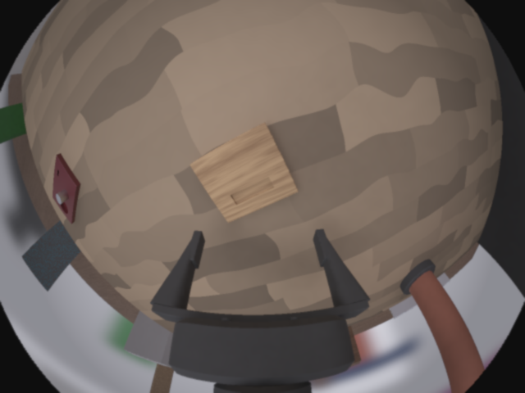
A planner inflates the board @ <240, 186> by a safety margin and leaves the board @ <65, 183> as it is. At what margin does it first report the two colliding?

roughly 19 cm

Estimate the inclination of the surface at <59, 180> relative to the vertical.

roughly 90°

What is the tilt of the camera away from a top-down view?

roughly 25°

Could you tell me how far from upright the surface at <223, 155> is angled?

roughly 90°

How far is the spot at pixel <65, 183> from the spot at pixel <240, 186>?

roughly 28 cm

